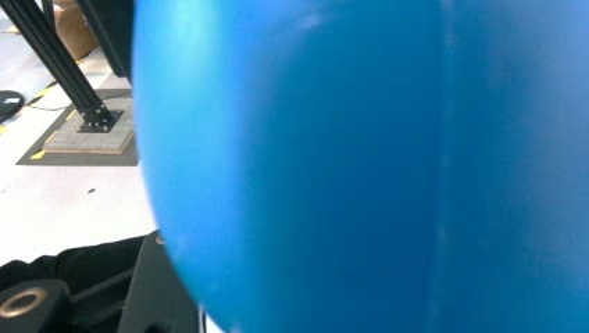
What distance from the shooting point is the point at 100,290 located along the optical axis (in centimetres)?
7.0

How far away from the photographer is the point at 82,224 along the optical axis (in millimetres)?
860

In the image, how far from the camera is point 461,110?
0.046 metres

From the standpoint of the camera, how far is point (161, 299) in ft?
0.206

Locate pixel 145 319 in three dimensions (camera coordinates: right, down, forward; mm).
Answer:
(-29, 30, 59)

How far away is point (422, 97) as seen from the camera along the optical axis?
0.046 meters

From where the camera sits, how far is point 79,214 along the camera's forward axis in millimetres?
881

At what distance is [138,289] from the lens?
0.065 m

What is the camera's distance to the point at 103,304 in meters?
0.068

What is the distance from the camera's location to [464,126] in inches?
1.85

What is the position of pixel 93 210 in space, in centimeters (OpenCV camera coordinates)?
(-59.4, 13.1, 89.0)
